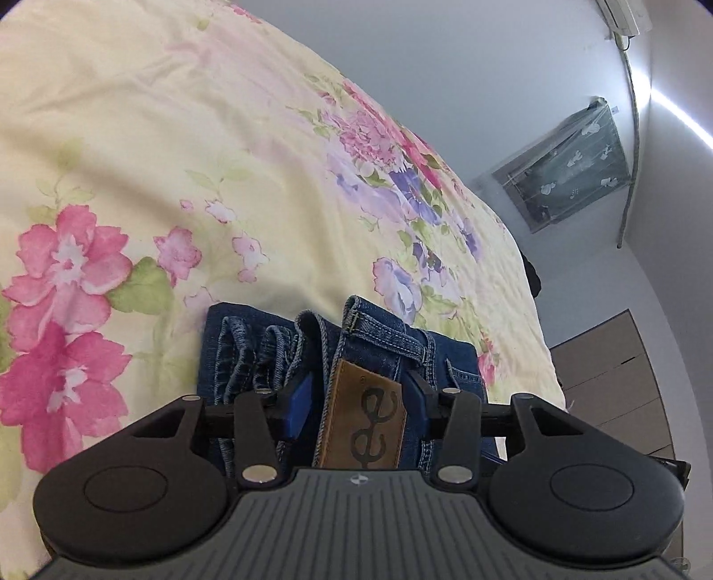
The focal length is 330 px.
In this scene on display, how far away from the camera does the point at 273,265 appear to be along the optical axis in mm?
216

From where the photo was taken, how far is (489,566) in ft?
0.12

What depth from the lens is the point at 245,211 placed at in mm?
216

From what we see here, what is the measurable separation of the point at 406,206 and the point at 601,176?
247.8 cm

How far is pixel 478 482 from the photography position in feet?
0.19

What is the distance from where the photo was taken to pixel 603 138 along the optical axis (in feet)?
5.34

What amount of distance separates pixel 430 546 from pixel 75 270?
17.5cm

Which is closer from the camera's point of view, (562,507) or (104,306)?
(562,507)

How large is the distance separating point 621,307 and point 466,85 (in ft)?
7.68

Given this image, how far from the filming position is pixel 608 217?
2.24 m

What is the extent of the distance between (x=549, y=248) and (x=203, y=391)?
306.0 centimetres

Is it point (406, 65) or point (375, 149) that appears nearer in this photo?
point (375, 149)

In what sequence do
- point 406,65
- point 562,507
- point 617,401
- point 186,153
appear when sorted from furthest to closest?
point 617,401, point 406,65, point 186,153, point 562,507

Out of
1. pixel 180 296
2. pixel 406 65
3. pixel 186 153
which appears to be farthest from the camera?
pixel 406 65

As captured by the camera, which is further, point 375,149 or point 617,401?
point 617,401

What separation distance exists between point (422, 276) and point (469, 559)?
1.109 ft

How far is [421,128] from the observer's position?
1.69 meters

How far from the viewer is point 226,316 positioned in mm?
162

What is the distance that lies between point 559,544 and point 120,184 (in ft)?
0.76

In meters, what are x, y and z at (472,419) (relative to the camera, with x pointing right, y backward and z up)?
(0.031, -0.081, -0.033)

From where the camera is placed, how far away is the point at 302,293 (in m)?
0.23

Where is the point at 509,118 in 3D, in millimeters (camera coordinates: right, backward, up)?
(910, -1611, 1081)

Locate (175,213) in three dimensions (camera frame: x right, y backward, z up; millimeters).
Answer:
(-110, -173, 51)
